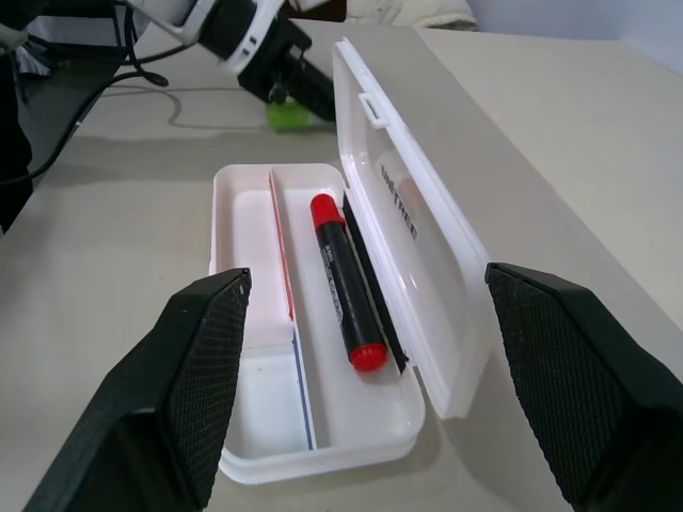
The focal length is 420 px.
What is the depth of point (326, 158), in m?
0.34
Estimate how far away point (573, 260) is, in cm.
28.1
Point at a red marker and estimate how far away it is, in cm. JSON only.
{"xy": [348, 282], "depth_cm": 22.0}
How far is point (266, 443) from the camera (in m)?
0.17
